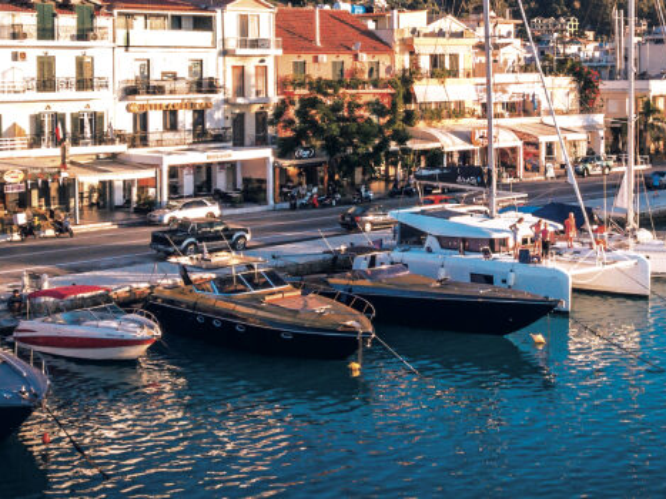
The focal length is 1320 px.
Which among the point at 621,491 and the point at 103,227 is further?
the point at 103,227

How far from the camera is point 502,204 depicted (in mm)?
58265

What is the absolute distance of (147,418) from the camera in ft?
110

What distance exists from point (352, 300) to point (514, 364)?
6484 mm

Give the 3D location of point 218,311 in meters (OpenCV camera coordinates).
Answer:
(-3.39, 1.85, 39.76)

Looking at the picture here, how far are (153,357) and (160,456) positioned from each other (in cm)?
961

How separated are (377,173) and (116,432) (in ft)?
143

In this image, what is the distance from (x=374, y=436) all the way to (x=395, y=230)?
1773cm

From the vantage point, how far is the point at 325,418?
110 ft

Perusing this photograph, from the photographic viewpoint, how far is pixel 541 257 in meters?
45.6

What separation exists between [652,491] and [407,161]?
4615 cm

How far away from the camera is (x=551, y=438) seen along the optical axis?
104 ft

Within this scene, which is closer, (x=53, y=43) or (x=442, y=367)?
(x=442, y=367)

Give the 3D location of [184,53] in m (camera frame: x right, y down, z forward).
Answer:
(-7.57, -10.04, 68.35)

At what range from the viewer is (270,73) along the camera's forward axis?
237 ft

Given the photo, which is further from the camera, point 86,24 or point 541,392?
point 86,24

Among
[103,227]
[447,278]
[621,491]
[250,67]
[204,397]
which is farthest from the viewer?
[250,67]

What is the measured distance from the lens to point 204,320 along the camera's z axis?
40.3 m

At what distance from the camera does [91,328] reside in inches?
1491

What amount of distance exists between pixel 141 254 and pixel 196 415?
19.1 metres

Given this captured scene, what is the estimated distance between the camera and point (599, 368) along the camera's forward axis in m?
38.2

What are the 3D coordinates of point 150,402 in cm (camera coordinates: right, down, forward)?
(-476, 401, 3500)

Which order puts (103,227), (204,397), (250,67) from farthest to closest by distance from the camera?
(250,67), (103,227), (204,397)
